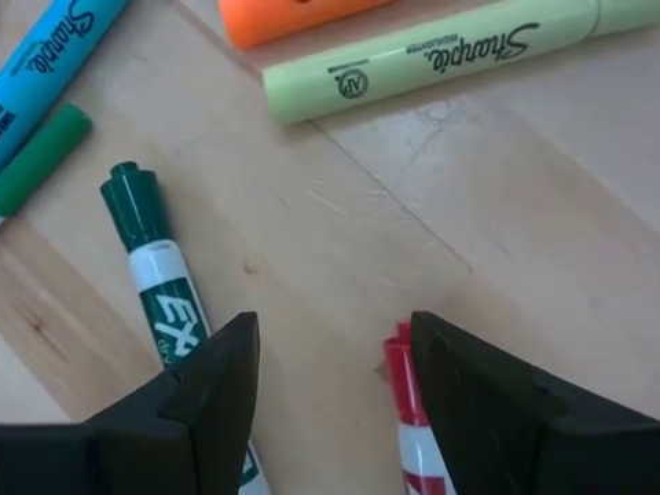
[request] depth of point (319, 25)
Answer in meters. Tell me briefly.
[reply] Point (319, 25) is at a depth of 0.146 meters.
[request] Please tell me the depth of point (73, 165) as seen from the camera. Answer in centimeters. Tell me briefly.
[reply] Measured from the camera, point (73, 165) is 15.2 centimeters away.
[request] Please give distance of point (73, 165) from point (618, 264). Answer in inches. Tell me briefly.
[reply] The distance of point (73, 165) from point (618, 264) is about 7.1 inches.
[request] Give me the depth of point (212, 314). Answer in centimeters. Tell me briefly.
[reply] The distance between the lens and point (212, 314) is 14.6 centimeters.
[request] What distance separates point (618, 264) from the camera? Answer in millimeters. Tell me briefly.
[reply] Point (618, 264) appears at a camera distance of 136 millimeters.
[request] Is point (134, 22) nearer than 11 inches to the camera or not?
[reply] yes
